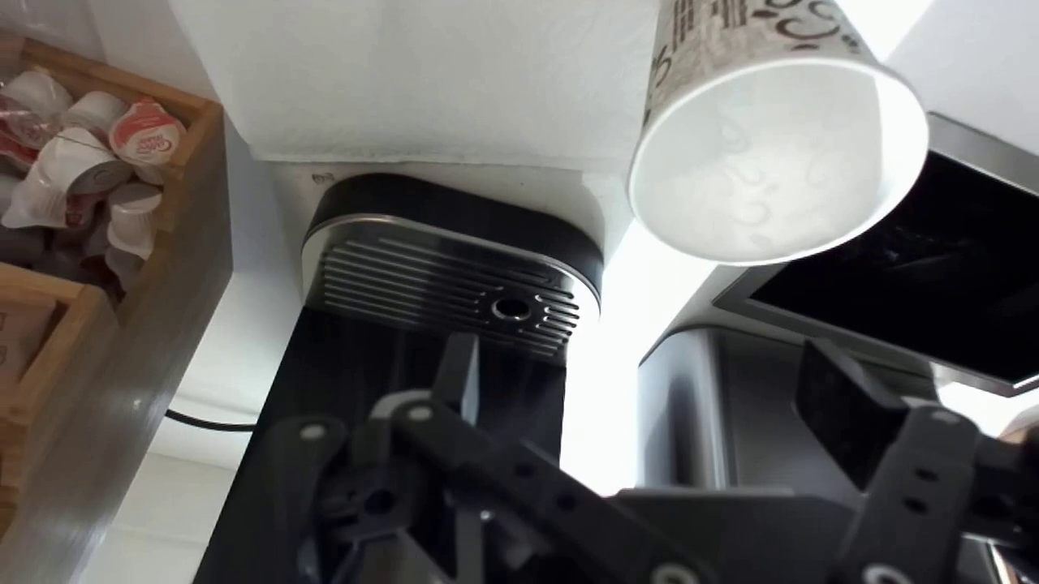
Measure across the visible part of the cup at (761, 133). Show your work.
Real span ≈ 8.0 cm
Edges: (642, 133), (929, 133)
Span in the image = 929 - 642 = 287 px
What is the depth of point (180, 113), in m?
0.328
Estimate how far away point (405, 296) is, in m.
0.400
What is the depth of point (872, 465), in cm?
12.8
